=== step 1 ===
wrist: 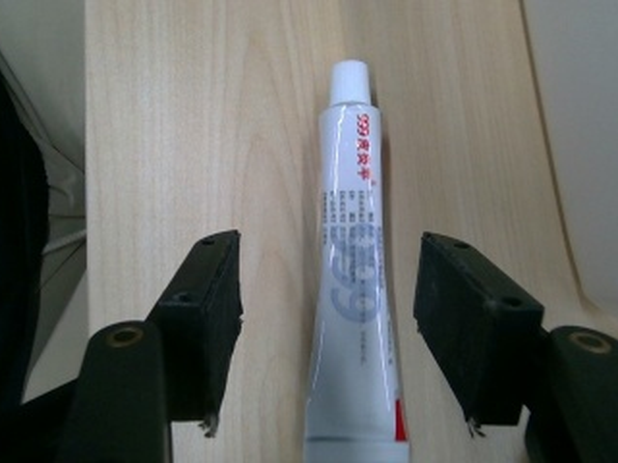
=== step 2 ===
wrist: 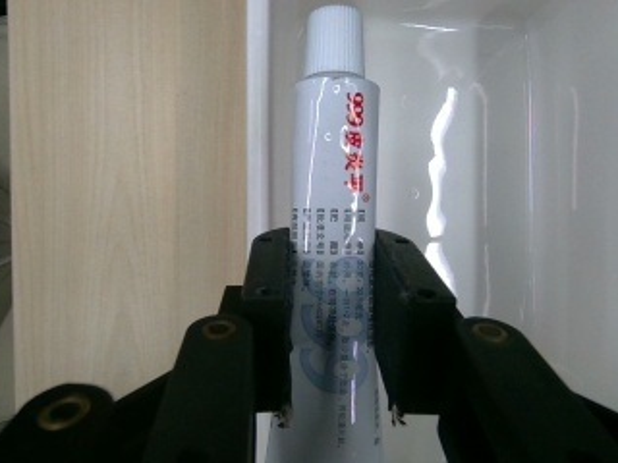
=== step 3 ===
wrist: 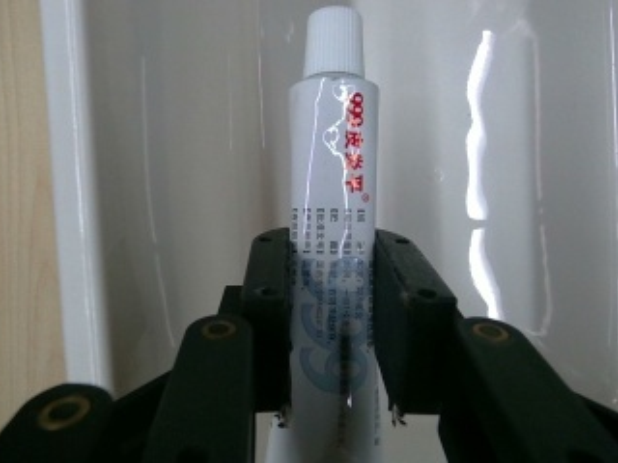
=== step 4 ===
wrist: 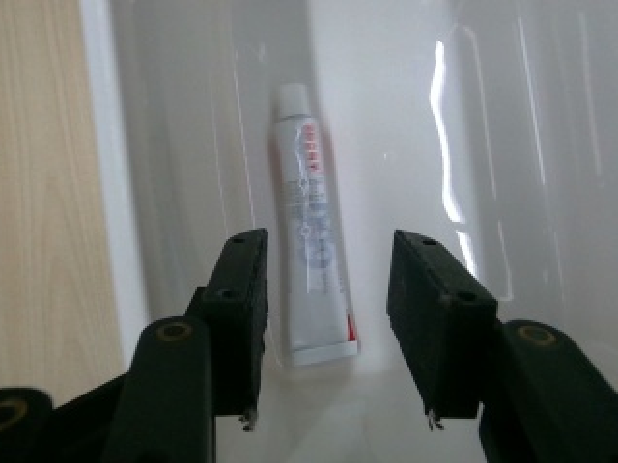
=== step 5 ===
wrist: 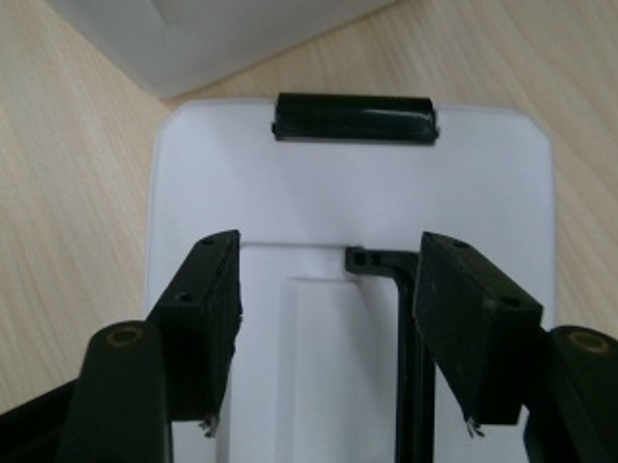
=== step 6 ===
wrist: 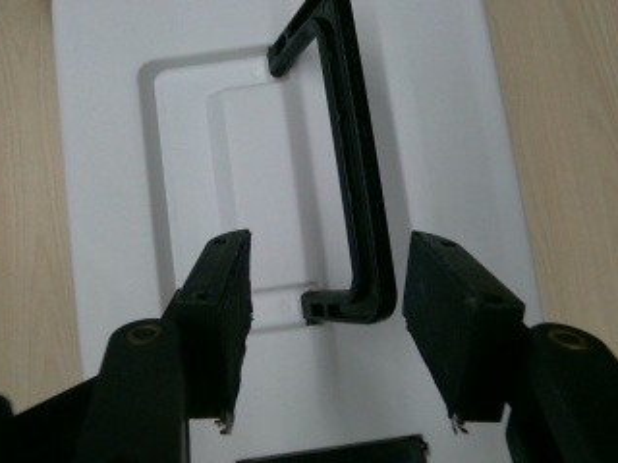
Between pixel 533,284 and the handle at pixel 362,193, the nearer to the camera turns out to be the handle at pixel 362,193.
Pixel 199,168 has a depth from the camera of 16 centimetres.
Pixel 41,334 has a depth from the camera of 29 centimetres.
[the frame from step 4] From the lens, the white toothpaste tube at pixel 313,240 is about 21 centimetres away.
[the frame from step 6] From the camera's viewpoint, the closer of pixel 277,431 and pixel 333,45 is pixel 333,45.
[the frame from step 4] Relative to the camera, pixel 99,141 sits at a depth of 22 centimetres.
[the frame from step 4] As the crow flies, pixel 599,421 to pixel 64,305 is 24 centimetres.
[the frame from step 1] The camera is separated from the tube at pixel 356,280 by 14 centimetres.
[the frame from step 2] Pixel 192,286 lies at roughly 26 centimetres from the camera.
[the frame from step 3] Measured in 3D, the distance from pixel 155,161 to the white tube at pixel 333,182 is 14 centimetres.
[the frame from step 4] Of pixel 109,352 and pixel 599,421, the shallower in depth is pixel 599,421.
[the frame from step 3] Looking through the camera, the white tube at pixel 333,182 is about 8 centimetres away.
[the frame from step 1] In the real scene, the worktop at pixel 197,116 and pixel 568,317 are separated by 16 centimetres, point to point.
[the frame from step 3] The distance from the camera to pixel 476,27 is 19 centimetres.
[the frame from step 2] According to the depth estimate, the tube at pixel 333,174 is 8 centimetres from the camera.
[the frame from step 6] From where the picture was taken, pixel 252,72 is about 17 centimetres away.
